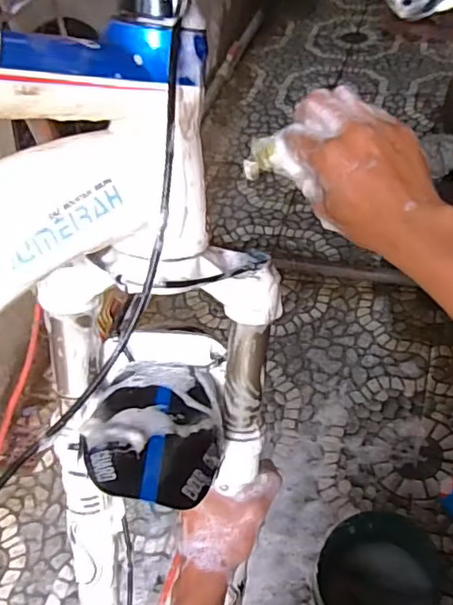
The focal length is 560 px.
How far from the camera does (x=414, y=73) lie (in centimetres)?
178.7

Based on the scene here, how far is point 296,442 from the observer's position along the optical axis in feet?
3.356

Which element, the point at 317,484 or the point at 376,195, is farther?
the point at 317,484

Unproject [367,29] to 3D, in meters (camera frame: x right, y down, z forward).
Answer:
(0.523, -0.952, 2.084)

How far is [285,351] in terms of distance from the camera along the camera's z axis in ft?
3.799

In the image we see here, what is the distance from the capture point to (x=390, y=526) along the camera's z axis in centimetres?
74.0

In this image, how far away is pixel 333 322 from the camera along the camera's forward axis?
1192 millimetres

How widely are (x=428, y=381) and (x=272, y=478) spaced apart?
66.4cm

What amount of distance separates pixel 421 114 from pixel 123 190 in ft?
4.954

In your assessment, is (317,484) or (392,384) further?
(392,384)

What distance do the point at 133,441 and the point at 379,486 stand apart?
2.230 ft

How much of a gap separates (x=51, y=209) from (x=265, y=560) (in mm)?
760

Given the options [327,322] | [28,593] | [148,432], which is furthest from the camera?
[327,322]

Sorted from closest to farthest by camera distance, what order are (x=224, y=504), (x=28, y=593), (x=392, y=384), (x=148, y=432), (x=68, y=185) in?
(x=68, y=185) → (x=148, y=432) → (x=224, y=504) → (x=28, y=593) → (x=392, y=384)

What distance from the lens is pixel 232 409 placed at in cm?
46.2

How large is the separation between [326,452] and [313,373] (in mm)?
179

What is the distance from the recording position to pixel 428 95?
168.9cm

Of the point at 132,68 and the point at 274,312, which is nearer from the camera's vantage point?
the point at 132,68

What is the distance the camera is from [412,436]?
97.4 cm

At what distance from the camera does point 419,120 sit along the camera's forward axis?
161.0 cm

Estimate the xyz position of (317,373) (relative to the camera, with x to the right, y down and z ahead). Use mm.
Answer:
(191, 149, 1114)

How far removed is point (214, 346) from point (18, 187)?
221mm

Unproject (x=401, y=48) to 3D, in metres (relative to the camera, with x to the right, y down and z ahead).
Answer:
(0.597, -0.824, 1.914)
